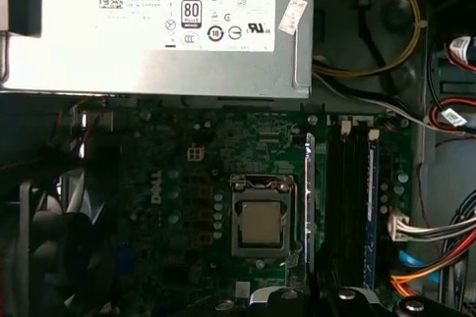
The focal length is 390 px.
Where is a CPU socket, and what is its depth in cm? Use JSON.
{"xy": [262, 196], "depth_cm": 30.5}
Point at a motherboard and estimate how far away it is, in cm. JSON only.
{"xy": [229, 199], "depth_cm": 30.7}
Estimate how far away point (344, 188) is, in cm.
30.4
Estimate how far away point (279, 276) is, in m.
0.309
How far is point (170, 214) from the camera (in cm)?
30.2
